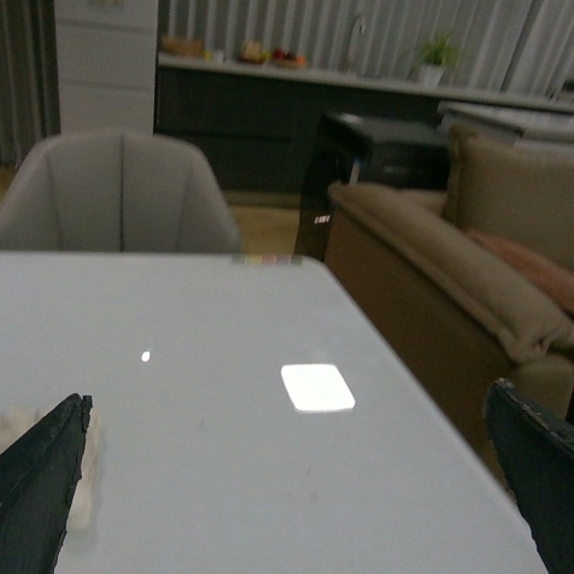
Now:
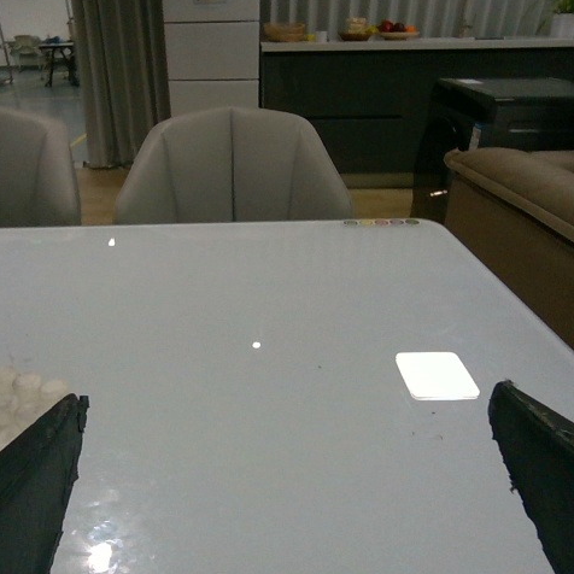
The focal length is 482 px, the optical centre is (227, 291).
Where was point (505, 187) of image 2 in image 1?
[379, 223]
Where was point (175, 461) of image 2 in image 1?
hidden
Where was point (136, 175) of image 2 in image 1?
[15, 196]
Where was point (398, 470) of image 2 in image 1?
[275, 540]
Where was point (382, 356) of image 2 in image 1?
[264, 410]
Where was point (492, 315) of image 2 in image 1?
[365, 363]
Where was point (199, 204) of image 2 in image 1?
[85, 229]
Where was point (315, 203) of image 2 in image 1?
[204, 235]
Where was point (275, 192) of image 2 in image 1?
[165, 221]
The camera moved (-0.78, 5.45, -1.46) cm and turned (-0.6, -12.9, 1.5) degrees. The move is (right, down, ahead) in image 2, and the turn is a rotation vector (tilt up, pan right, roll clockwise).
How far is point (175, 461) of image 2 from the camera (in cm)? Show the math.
Match in image 1: hidden, so can't triangulate
Depth by eye ≈ 41.6 cm
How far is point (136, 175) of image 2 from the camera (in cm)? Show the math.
Match in image 1: (15, 196)
Lens distortion: small
With the camera's turn undone = (15, 196) rotated by (0.6, 12.9, -1.5) degrees = (132, 201)
Shift in y = 201 - 175 = 26 px
Pixels from centre = 201 - 291 = -90 px
Depth = (focal length * move down - pixels from centre * move ahead) / shift = (482 * 5.45 - (-90) * (-1.46)) / 26 = (2626.9 - 131.4) / 26 = 2495.5 / 26 = 96.0 cm
